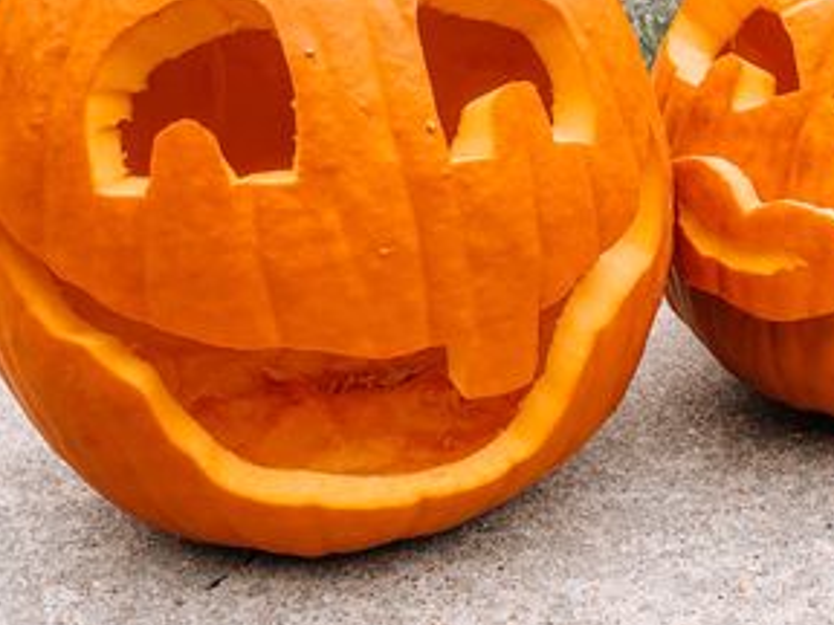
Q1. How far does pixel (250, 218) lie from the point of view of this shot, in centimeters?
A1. 99.4 centimeters

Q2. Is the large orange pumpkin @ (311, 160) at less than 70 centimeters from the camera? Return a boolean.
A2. false

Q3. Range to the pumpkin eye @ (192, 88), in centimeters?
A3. 109.1 centimeters

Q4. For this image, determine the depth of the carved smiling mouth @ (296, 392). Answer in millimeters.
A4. 1080 millimeters

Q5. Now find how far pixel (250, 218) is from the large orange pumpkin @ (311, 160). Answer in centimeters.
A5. 3.3 centimeters

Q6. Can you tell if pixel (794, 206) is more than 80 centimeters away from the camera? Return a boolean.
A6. true

